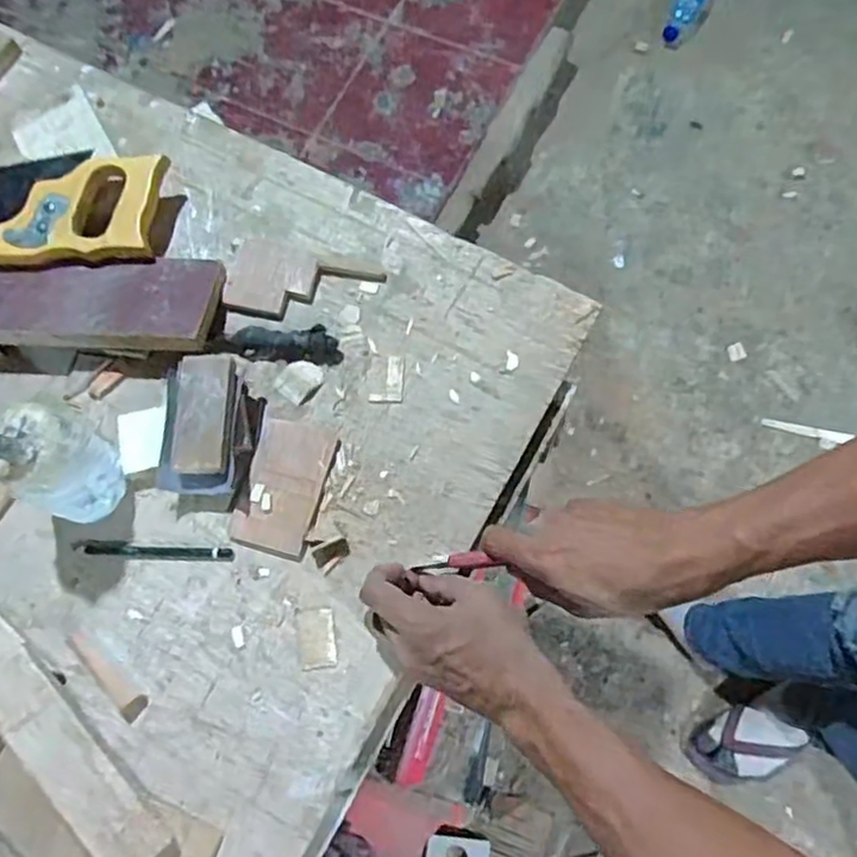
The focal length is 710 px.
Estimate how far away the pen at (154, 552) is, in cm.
55.7
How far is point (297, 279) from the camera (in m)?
0.616
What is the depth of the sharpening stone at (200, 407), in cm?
55.6
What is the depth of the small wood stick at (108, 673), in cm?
52.4
